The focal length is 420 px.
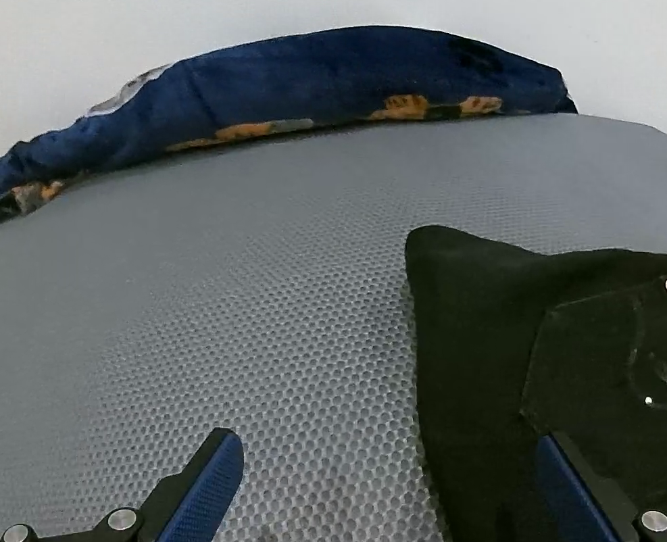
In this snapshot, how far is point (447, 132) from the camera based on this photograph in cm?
44.5

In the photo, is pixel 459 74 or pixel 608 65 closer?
pixel 459 74

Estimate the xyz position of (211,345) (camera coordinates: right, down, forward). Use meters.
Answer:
(-0.073, 0.043, 0.240)

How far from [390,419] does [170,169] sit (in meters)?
0.379

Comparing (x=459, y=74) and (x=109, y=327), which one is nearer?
(x=109, y=327)

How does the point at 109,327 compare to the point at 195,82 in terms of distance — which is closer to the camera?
the point at 109,327

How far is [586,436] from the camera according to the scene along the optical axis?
14.7cm

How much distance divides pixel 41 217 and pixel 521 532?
1.802ft

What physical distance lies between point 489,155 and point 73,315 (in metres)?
0.407

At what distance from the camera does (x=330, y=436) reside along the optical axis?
7.37 inches

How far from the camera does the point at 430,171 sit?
37.5cm

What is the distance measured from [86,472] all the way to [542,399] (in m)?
0.237

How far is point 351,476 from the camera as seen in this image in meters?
0.171

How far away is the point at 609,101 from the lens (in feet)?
1.792

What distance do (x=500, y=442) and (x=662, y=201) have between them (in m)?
0.351

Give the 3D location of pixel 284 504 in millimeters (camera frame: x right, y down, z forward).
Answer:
(-24, 101, 162)

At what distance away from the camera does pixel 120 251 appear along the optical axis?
0.331m

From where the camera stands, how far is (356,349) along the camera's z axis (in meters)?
0.227

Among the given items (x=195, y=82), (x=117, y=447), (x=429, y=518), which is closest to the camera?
(x=429, y=518)

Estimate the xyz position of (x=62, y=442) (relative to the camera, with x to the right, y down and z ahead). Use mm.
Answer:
(-164, 93, 194)

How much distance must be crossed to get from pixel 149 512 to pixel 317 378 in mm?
147

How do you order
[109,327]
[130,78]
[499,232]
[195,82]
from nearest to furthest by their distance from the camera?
[109,327], [499,232], [195,82], [130,78]

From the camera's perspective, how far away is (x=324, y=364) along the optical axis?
0.725 ft
